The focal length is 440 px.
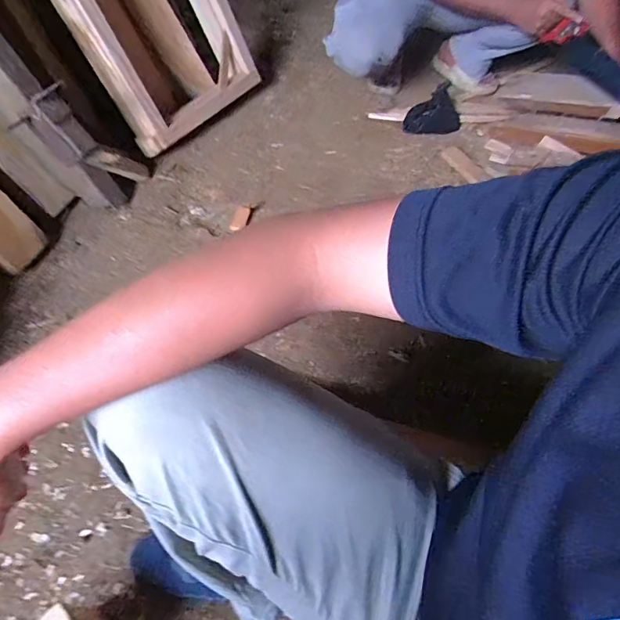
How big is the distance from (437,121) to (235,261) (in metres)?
1.27

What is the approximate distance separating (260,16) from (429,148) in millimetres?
1274

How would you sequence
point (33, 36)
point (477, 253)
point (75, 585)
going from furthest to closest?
1. point (33, 36)
2. point (75, 585)
3. point (477, 253)

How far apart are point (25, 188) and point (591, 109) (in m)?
1.43

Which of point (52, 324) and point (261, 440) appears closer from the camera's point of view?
point (261, 440)

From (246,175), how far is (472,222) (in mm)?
1108

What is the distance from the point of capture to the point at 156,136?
126.1 centimetres

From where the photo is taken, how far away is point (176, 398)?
0.32 meters

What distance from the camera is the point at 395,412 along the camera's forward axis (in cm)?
87.0

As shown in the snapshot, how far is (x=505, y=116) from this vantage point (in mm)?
1257

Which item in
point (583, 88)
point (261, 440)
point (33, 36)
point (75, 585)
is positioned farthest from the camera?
point (33, 36)

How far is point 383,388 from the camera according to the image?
873mm

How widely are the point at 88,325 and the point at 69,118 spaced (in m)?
0.97

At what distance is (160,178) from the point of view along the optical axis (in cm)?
126.7

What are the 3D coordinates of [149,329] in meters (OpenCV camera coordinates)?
(-0.105, 0.013, 0.285)

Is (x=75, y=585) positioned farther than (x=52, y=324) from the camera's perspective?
No

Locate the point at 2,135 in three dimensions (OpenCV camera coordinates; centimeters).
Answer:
(-73.7, -42.0, 104.8)

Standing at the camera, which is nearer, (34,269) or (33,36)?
(34,269)

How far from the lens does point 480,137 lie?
1.28 m

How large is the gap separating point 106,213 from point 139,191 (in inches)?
4.56

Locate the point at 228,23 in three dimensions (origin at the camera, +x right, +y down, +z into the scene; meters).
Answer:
(-0.267, -0.936, 1.426)

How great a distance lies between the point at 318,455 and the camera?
1.174ft

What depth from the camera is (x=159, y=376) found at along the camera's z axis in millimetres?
298
